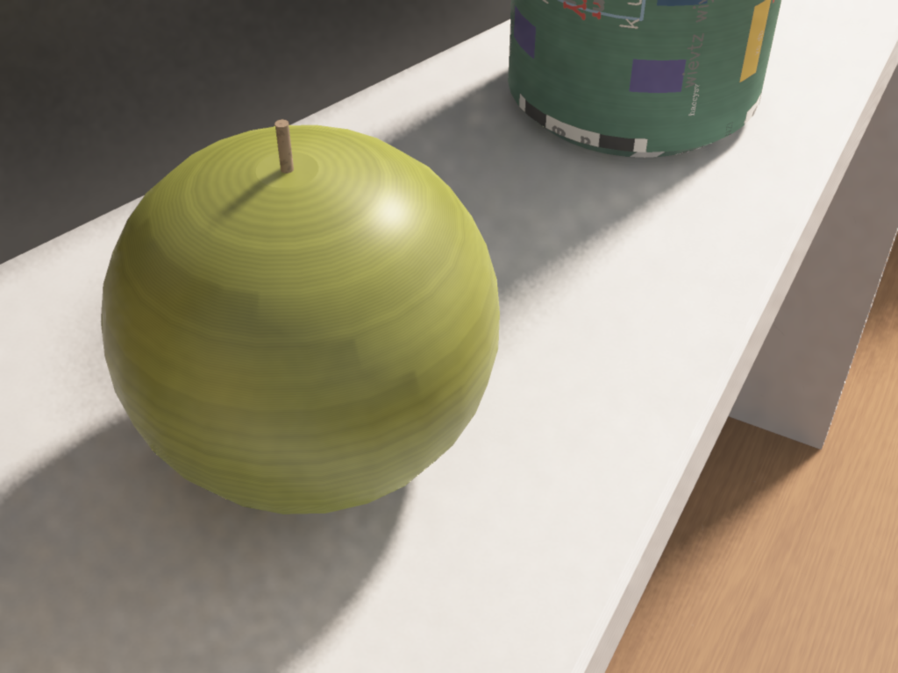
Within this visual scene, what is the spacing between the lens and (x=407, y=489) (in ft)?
0.84

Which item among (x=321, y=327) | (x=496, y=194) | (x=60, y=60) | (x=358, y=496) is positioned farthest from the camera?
(x=496, y=194)

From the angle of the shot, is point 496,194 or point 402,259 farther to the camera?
point 496,194

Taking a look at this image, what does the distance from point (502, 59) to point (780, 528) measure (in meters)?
0.73

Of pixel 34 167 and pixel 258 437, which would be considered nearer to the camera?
pixel 258 437

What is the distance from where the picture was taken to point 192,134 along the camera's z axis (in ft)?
1.11

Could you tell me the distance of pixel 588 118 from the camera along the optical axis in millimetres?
340

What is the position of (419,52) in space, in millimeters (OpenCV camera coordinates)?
(-10, -97, 390)

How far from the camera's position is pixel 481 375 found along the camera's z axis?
22.9 centimetres

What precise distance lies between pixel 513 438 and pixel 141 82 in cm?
14.6

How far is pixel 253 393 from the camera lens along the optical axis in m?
0.20

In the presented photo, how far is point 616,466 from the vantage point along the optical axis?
0.857ft

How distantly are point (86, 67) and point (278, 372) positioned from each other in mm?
142

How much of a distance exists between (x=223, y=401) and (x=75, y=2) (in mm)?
140

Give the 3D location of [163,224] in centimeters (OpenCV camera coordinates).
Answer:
(-5.3, -2.1, 21.3)

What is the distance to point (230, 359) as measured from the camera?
20.2cm

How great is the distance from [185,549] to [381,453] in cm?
5.8

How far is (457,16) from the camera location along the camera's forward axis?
0.39 metres

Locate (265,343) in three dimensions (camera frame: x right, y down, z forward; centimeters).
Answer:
(-3.2, 0.1, 20.1)

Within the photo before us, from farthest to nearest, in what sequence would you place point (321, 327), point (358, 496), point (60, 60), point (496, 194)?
point (496, 194)
point (60, 60)
point (358, 496)
point (321, 327)

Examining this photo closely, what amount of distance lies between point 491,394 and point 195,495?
0.243 ft

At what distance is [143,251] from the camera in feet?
0.70

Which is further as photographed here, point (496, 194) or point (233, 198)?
point (496, 194)
